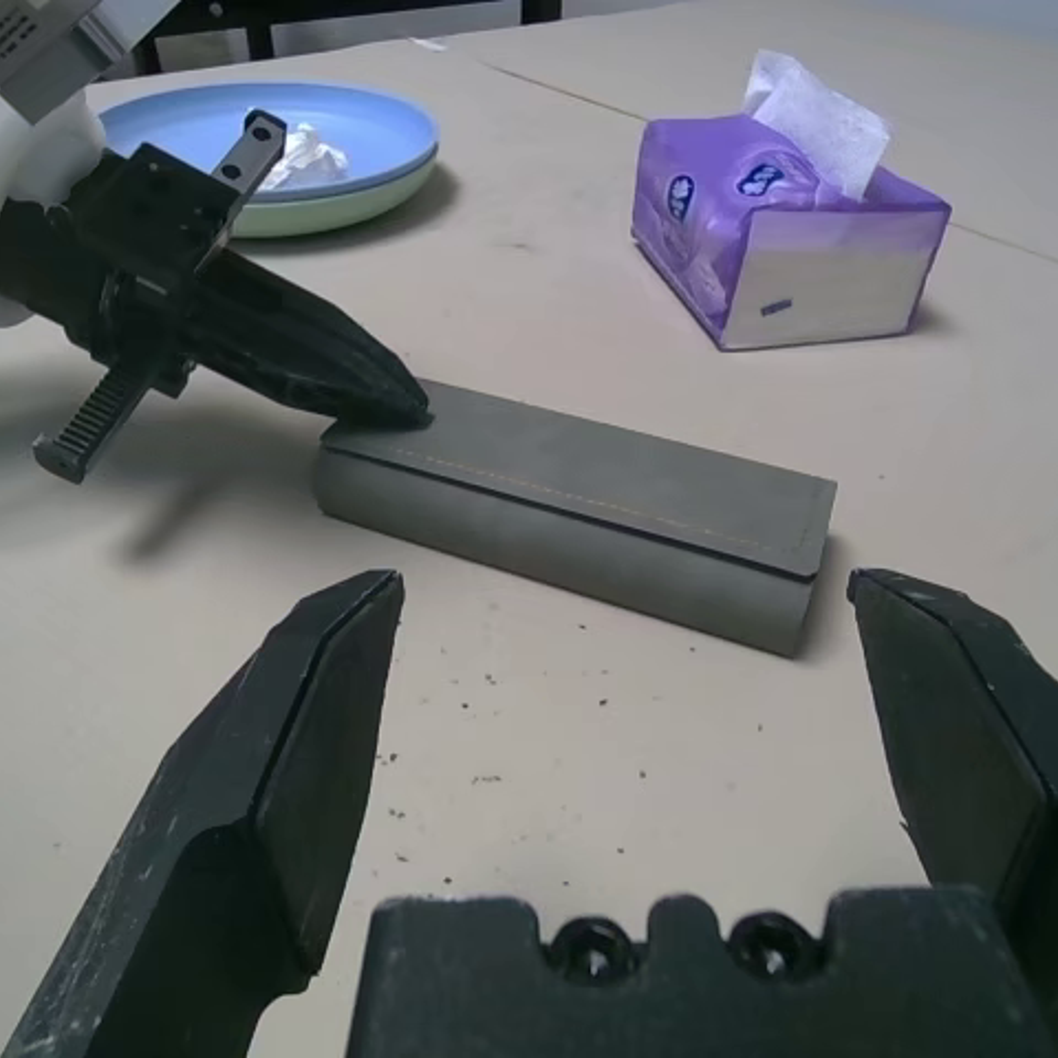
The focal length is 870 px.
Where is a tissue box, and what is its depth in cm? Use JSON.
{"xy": [779, 263], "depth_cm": 35.2}
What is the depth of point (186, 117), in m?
0.520
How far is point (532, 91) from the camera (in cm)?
68.1
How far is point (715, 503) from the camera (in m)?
0.247
